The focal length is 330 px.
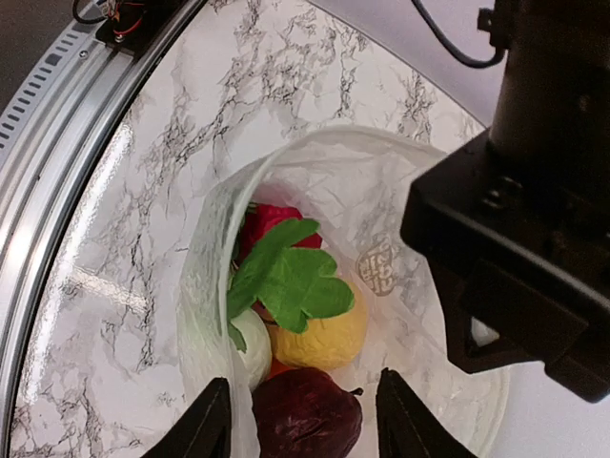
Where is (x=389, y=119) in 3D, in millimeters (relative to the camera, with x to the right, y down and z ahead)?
(134, -155, 450)

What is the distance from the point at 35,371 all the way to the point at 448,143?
0.634 meters

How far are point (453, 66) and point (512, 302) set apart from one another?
2.091 feet

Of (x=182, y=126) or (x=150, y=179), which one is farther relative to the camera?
(x=182, y=126)

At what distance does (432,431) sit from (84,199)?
0.324 m

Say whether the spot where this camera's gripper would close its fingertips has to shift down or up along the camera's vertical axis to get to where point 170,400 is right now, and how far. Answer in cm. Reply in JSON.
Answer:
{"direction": "down", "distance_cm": 11.5}

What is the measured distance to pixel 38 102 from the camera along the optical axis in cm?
26.0

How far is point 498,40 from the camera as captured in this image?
63 millimetres

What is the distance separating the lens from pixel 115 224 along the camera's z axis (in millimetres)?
281

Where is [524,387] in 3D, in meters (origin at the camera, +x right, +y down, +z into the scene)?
(0.419, 0.297, 0.455)

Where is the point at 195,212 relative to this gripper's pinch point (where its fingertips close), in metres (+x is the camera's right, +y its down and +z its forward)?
(-0.102, -0.066, 0.223)

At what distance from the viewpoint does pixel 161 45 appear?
329mm

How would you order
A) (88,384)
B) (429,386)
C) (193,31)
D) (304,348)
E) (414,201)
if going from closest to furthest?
(414,201) → (304,348) → (88,384) → (193,31) → (429,386)

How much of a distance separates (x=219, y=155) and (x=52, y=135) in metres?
0.184

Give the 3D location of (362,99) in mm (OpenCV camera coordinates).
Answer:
(92, -179, 436)

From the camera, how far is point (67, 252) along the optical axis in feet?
0.840

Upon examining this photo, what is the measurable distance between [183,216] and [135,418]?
207 mm

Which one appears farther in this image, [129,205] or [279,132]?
[279,132]

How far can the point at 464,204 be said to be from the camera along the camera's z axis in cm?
6.0

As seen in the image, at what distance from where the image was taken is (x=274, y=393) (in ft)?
0.566

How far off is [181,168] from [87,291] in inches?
6.05

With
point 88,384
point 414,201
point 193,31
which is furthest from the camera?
point 193,31

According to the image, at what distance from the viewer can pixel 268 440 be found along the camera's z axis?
0.153 meters

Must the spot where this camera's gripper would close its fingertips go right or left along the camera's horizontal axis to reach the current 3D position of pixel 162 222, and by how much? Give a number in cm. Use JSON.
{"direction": "left", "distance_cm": 13.2}

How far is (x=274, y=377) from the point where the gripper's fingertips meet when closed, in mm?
101

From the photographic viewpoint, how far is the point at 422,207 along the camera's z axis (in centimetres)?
6.2
